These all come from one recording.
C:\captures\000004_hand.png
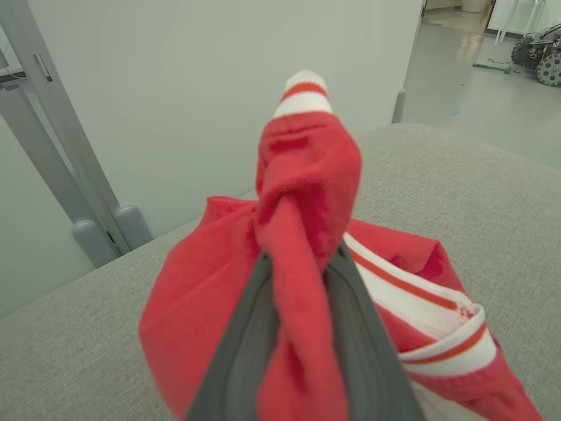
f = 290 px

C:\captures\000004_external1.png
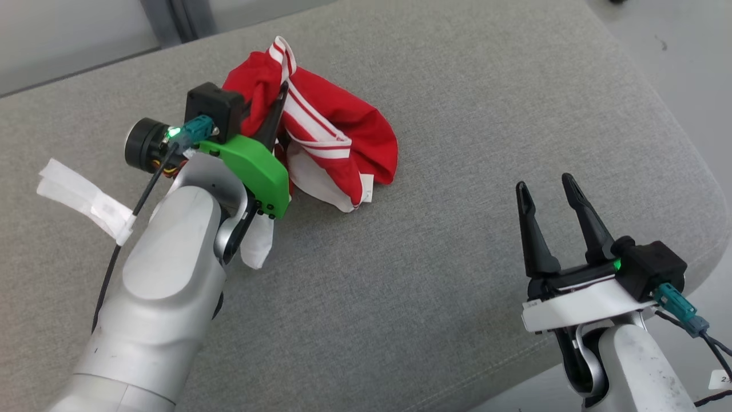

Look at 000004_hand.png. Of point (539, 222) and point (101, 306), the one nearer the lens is point (101, 306).
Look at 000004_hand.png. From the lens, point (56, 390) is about 193 mm away.
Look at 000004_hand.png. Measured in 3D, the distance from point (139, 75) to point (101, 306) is 366 mm.
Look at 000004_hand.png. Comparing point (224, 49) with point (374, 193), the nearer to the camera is point (374, 193).
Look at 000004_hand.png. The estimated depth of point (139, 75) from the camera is 451 mm.
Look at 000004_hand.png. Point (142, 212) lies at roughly 581 mm from the camera.
